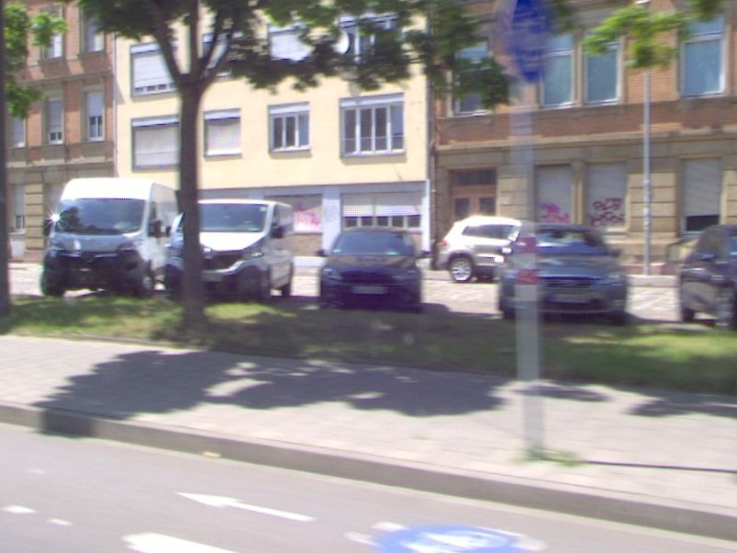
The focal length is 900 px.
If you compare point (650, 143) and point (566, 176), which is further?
point (566, 176)

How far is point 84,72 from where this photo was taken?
118ft

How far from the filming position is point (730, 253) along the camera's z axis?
12069 mm

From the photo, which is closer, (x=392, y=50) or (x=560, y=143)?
(x=392, y=50)

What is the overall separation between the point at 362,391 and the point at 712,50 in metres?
19.8

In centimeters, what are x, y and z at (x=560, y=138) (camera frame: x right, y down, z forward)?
(556, -388, 2623)

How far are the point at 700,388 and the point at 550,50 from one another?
11.6ft

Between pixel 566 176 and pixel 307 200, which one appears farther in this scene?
pixel 307 200

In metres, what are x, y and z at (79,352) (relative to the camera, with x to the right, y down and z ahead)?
(-3.47, 0.87, 10.76)

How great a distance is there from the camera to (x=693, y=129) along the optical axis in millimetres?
24385

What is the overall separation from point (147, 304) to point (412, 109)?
49.1 ft

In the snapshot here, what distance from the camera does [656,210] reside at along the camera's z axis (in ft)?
81.8

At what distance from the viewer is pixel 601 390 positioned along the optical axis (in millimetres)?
7959

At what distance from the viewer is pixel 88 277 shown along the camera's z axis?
56.5 feet

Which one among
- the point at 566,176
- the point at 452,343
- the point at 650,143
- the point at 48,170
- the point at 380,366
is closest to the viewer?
the point at 380,366

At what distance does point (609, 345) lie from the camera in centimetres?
1033

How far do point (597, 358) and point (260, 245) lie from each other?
26.2 ft

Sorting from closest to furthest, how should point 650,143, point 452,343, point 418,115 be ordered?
point 452,343 → point 650,143 → point 418,115

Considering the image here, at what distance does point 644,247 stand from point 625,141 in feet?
9.43

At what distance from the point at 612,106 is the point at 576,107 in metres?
0.99

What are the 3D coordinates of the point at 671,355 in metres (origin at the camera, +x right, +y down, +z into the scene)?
(3.13, 0.79, 9.46)

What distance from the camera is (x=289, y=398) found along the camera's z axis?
8.05 m

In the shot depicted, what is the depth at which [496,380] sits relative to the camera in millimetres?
8478
